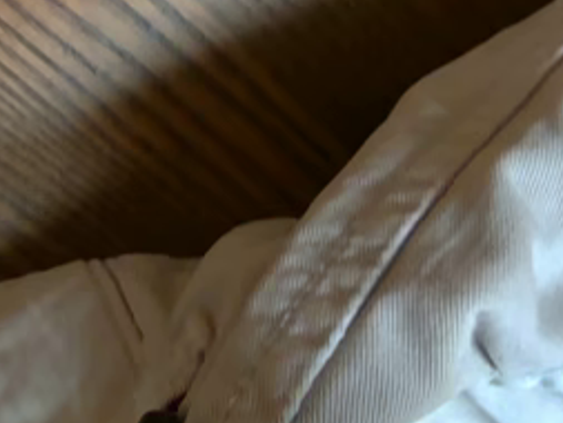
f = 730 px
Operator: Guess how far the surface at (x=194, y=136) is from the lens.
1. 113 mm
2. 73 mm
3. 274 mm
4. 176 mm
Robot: 4.
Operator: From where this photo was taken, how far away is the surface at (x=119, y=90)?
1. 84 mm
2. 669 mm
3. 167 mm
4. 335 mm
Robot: 3.
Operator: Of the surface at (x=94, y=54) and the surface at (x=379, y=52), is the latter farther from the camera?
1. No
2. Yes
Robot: 2.
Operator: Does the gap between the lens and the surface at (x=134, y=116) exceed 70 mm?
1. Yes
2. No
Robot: 1.
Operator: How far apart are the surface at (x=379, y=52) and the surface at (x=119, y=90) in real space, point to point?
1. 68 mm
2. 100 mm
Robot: 1.
